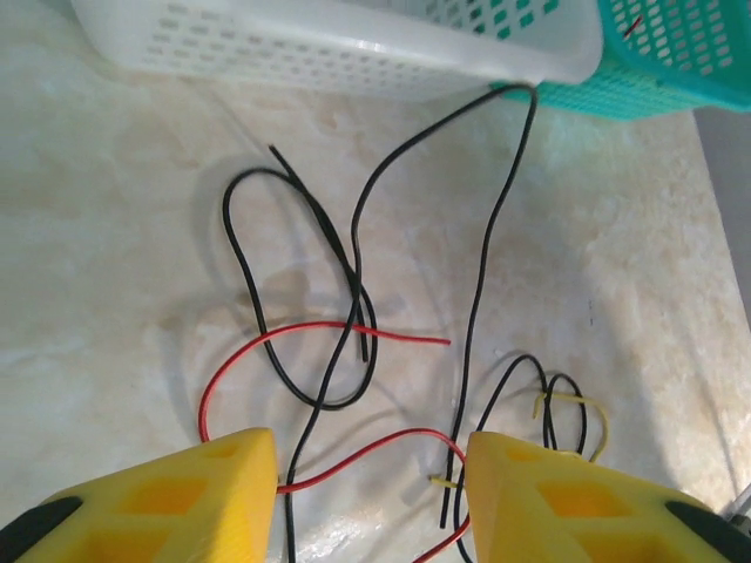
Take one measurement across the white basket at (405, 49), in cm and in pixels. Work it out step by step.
Physical span: about 23.8 cm
Edges: (97, 49), (601, 49)
Apparent span = 601 - 97 = 504 px
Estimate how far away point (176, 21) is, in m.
0.153
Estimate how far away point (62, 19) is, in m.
0.199
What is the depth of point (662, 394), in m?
0.417
